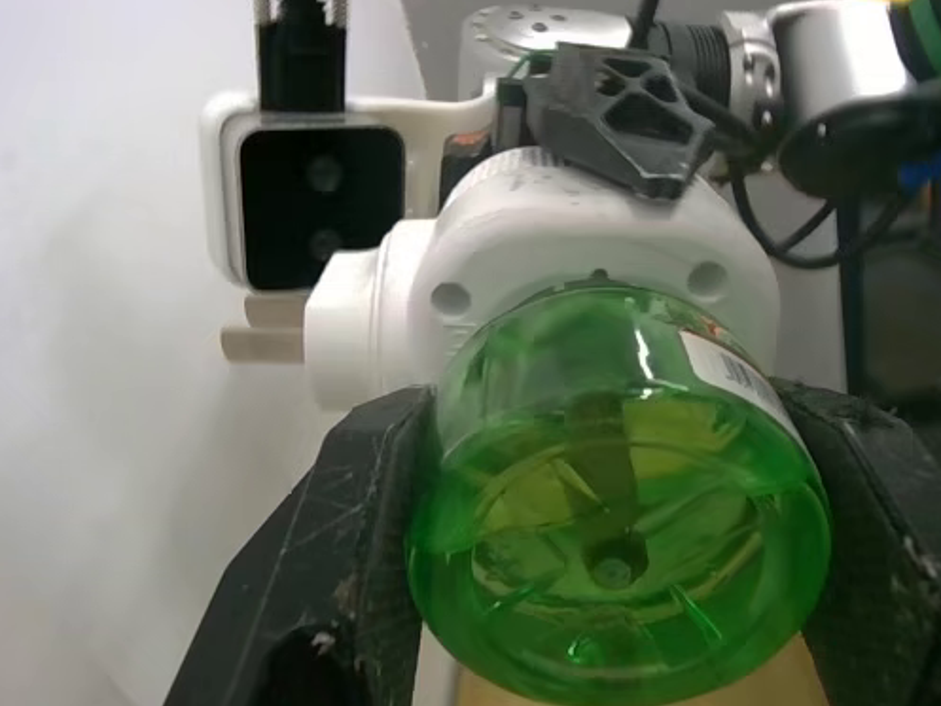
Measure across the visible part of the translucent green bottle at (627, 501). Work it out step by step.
Actual size ≈ 4.0 cm
Edge pixels: (429, 462), (828, 542)
Size in the image = √((828 − 429)² + (542 − 462)²) = 407 px
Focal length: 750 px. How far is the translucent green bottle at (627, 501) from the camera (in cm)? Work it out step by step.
Distance from the camera = focal length × actual size / size in the image = 750 × 4.0 / 407 = 7.4 cm
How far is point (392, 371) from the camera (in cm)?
11.4
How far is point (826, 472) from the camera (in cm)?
7.7
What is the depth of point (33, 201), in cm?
17.3
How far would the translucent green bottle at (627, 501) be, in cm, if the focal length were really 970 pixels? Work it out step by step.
Distance from the camera = focal length × actual size / size in the image = 970 × 4.0 / 407 = 9.5 cm
